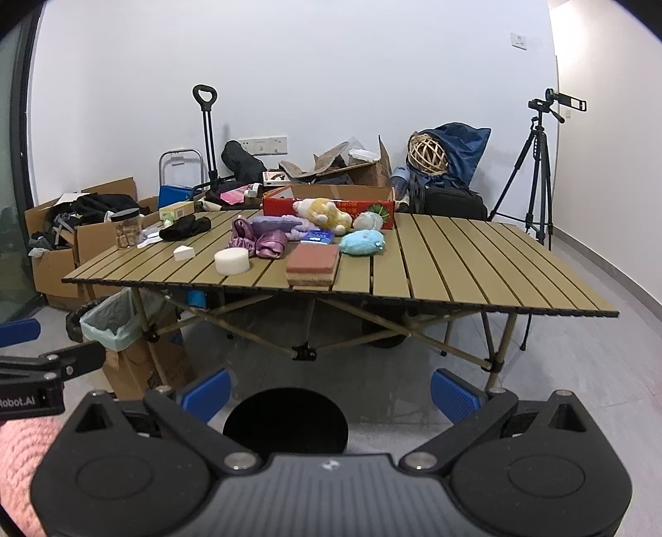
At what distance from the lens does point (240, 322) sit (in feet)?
4.143

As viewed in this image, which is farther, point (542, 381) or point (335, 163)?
point (335, 163)

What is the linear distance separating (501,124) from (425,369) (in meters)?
1.227

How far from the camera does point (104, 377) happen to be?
79.3cm

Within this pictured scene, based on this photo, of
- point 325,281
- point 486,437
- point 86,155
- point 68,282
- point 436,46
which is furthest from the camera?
point 86,155

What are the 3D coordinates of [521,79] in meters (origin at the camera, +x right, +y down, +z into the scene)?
(0.950, -1.098, 1.028)

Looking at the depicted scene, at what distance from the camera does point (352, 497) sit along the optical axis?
46 mm

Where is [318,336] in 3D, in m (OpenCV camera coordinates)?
(-0.054, 0.147, 1.182)

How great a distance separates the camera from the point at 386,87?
1.179 m

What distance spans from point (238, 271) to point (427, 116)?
1.242 m

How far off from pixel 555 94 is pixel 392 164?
867 millimetres

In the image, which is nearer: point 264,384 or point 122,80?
point 264,384

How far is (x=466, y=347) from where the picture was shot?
1.096m

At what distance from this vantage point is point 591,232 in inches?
78.21

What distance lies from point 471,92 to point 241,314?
4.983 ft

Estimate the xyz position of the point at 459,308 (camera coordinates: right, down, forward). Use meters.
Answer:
(0.184, 0.016, 0.420)

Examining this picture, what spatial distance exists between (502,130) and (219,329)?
63.87 inches

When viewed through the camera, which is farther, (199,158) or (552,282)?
(199,158)

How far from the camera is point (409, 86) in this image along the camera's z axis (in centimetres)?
116.1

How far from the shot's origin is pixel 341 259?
0.560 m

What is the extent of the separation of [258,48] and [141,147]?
0.883 metres

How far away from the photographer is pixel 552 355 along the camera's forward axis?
101.1cm

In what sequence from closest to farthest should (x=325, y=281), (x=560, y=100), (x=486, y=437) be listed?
(x=486, y=437) → (x=325, y=281) → (x=560, y=100)
